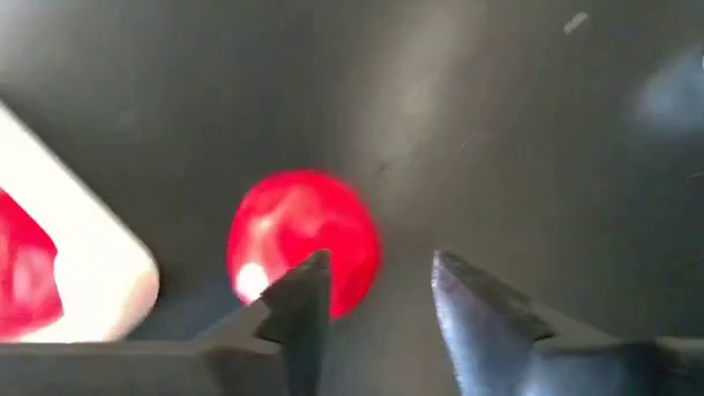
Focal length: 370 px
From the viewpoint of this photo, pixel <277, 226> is 0.137 meters away.
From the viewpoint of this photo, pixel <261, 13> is 0.208 meters away.
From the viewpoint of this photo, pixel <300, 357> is 0.065 meters away.
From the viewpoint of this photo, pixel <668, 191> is 0.212 meters away.
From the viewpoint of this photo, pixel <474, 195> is 0.208 meters away.
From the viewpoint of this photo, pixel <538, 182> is 0.209 meters away.
